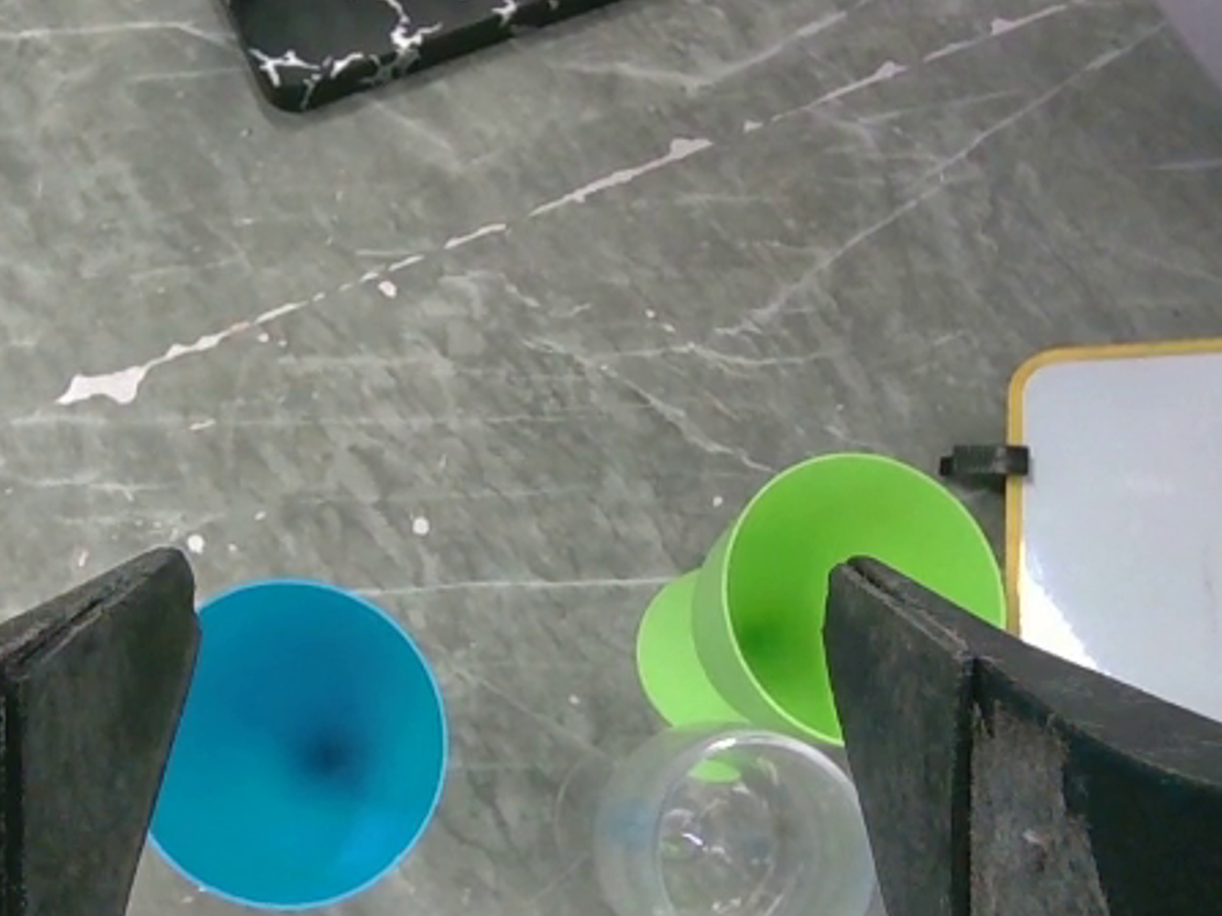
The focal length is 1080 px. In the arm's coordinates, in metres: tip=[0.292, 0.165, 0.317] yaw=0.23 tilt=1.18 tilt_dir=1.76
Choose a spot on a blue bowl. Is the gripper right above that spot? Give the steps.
Blue bowl: at (302, 783)
Where the gripper would land: (479, 706)
Gap right in the image ≈ -0.065 m
Gap up in the image ≈ -0.031 m
Image right, in the arm's axes = (cos(yaw), sin(yaw)) = (cos(0.23), sin(0.23)) = (0.974, 0.228)
Image up, in the arm's axes = (-sin(yaw), cos(yaw)) = (-0.228, 0.974)
Move = gap right * image right + gap up * image up = -0.065 * (0.974, 0.228) + (-0.031) * (-0.228, 0.974) = (-0.056, -0.045) m
Target = tip + move = (0.292, 0.165) + (-0.056, -0.045) = (0.236, 0.120) m
Length of the move = sqrt((-0.056)^2 + (-0.045)^2) = 0.072 m
Lined up (within 0.02 m)? 0.072 >= 0.02, so no
